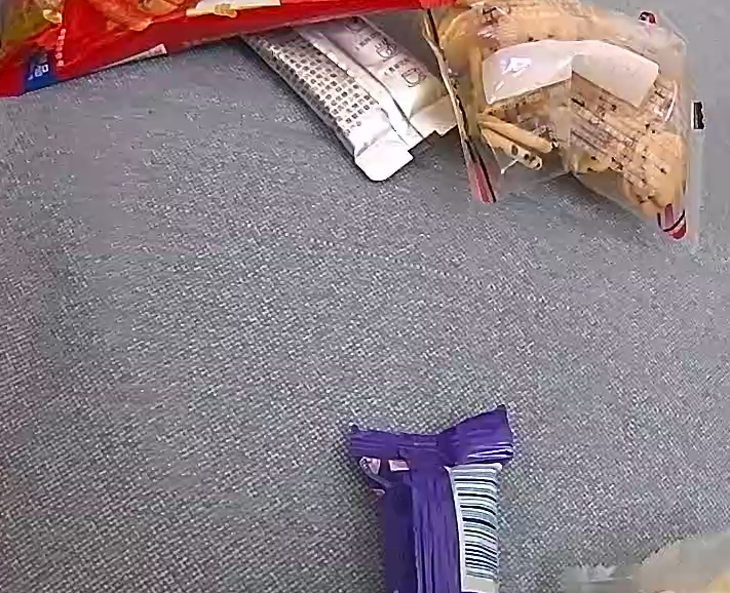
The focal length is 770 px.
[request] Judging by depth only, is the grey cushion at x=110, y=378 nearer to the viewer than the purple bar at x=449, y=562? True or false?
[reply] False
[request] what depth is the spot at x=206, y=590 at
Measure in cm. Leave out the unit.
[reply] 15.7
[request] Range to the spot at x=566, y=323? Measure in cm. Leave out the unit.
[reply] 21.1
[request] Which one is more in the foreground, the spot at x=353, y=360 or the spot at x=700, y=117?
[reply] spot at x=353, y=360
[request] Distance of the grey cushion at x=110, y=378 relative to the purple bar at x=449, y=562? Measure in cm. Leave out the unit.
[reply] 9.1
